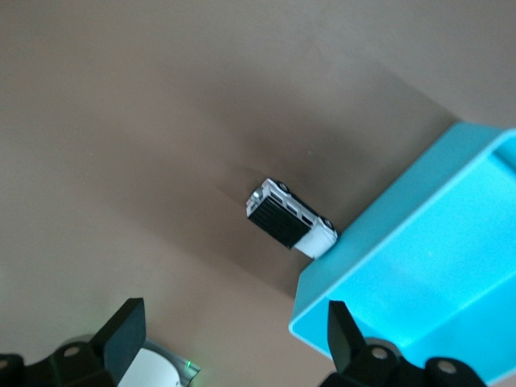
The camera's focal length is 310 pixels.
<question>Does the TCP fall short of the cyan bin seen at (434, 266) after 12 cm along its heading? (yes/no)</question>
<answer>Yes</answer>
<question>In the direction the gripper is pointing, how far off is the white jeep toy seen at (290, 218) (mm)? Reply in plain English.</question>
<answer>Projected onto the approach axis, the distance from the fingertips to the white jeep toy seen at (290, 218) comes to 218 mm.</answer>
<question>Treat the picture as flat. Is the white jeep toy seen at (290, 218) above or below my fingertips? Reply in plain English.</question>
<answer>The white jeep toy seen at (290, 218) appears above the fingertips in the picture.</answer>
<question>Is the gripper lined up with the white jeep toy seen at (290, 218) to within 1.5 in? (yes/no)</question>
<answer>No</answer>
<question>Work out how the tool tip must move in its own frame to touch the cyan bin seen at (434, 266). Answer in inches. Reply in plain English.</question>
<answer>In the end effector's own frame, reaching the cyan bin seen at (434, 266) takes a move of 10.2 in to the right, 2.8 in down and 10.3 in forward.</answer>
